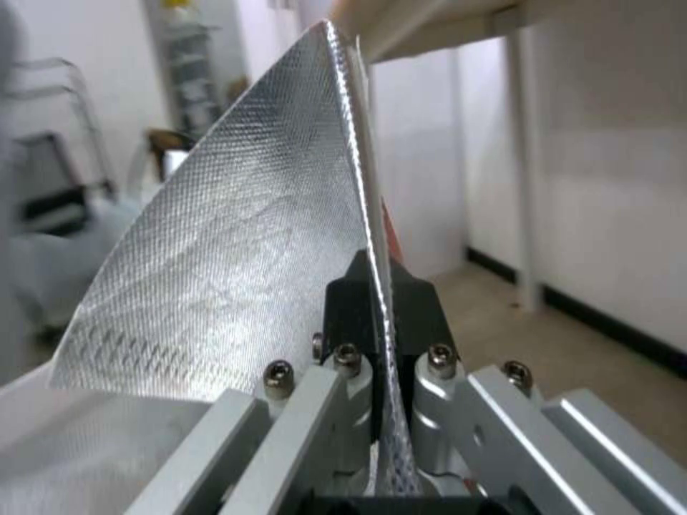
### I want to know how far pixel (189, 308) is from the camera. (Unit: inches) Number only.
7

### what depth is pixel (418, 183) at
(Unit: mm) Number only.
1387

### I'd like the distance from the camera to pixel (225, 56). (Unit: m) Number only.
3.22

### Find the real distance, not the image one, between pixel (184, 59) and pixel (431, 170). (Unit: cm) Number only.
255

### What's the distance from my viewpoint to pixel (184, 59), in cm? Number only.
296

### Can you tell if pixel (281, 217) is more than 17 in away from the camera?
No.

